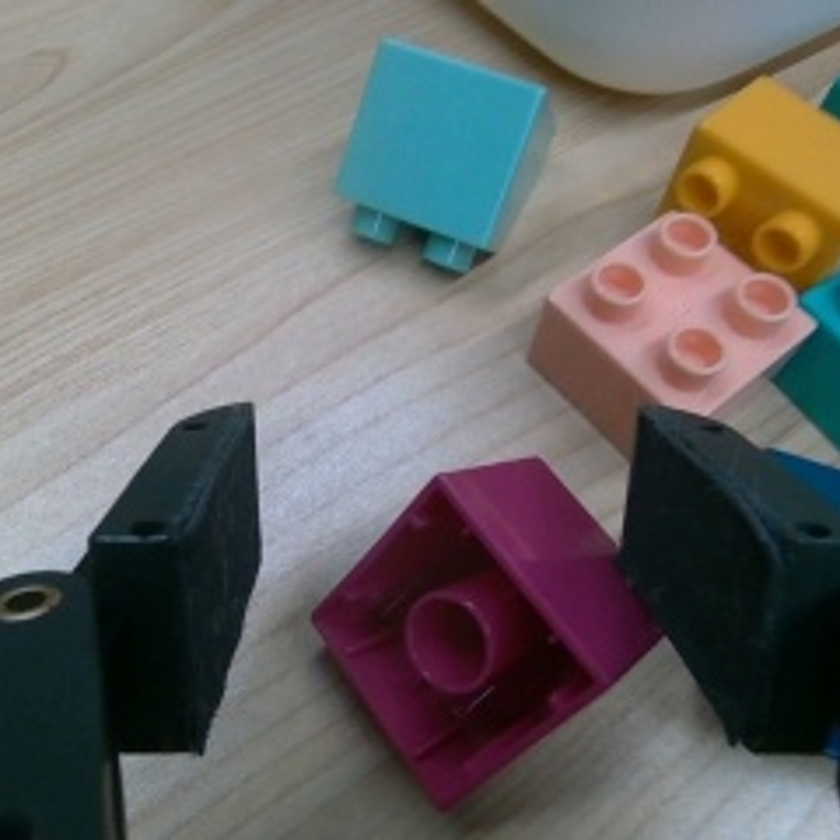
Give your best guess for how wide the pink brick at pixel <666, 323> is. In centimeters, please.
Approx. 3.7 cm
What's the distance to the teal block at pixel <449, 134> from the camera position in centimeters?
Approx. 13.4 cm
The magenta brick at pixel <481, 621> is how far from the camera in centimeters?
Approx. 8.1 cm
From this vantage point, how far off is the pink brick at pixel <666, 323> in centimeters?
Approx. 12.1 cm
